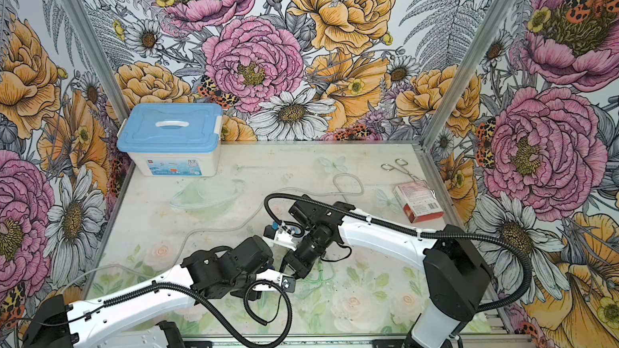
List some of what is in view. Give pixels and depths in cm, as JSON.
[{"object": "metal surgical scissors", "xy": [401, 163], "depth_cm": 117.1}, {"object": "red white medicine box", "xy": [419, 204], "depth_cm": 100.2}, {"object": "blue lid storage box", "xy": [159, 149], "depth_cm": 99.0}]
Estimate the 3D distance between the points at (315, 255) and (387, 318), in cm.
31.1
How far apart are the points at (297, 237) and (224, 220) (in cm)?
34.9
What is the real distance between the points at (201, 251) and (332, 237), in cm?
27.3
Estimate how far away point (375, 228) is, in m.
0.562
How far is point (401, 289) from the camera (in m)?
0.868
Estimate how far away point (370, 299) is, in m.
0.853
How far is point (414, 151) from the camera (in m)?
1.223
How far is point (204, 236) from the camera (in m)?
0.970
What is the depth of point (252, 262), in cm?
58.5
